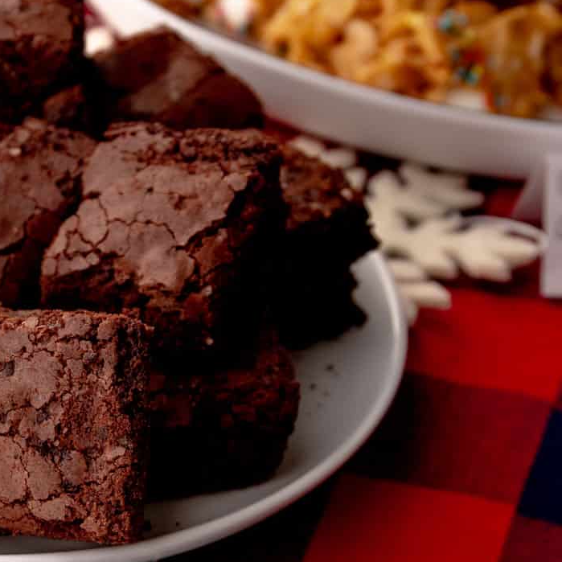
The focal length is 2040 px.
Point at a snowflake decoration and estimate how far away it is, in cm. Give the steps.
Position in the image: (433, 227)
Endpoints: (293, 142), (510, 275)
Size in the image = √((510 - 293)² + (275 - 142)²) = 255 px
True size ≈ 6.4 cm
Depth = focal length × true size / size in the image = 2040 × 6.4 / 255 = 51.2 cm
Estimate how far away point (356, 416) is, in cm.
42.3
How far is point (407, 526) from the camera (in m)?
0.42
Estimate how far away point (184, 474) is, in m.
0.40
